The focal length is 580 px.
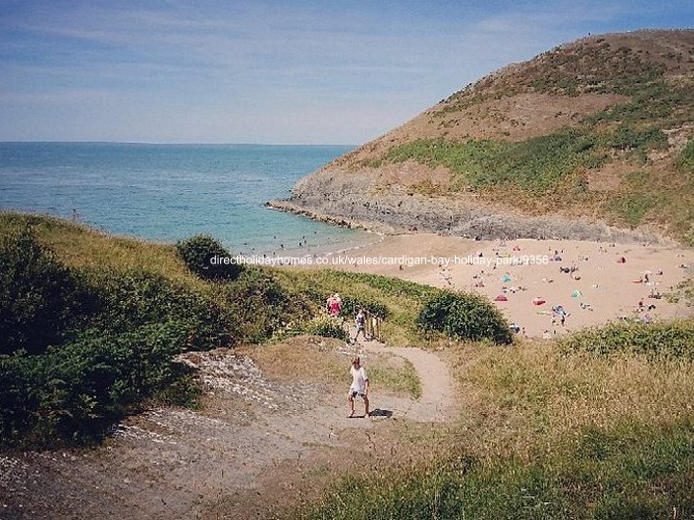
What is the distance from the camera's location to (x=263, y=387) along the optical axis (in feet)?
47.4

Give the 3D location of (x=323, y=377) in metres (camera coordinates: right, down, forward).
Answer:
(-0.61, 3.17, 15.64)

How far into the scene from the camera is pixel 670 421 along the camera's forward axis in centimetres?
891

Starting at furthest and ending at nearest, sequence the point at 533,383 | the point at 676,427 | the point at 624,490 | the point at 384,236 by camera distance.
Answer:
the point at 384,236
the point at 533,383
the point at 676,427
the point at 624,490

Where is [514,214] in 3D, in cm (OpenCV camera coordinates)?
(1630, -445, 5556)

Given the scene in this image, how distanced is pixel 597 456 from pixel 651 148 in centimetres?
5733

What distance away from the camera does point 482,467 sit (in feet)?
28.3

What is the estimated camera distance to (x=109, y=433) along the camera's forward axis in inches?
456

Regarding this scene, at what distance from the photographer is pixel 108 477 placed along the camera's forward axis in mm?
10132

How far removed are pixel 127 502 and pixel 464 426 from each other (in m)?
6.47

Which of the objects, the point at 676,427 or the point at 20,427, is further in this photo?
the point at 20,427

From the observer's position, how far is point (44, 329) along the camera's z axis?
15151 mm

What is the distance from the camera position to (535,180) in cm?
6023

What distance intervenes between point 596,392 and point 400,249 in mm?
39234

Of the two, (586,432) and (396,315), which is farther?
(396,315)

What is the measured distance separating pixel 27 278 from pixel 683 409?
1563 centimetres

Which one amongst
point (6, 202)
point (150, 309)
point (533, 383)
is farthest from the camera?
point (6, 202)

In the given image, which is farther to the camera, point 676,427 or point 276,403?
point 276,403

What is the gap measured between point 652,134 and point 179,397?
199 ft

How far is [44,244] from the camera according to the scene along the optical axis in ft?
68.6

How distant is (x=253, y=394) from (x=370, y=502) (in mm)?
6706

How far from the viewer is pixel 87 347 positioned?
13595mm

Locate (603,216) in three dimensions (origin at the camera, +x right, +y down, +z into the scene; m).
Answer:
(22.79, -3.88, 50.25)
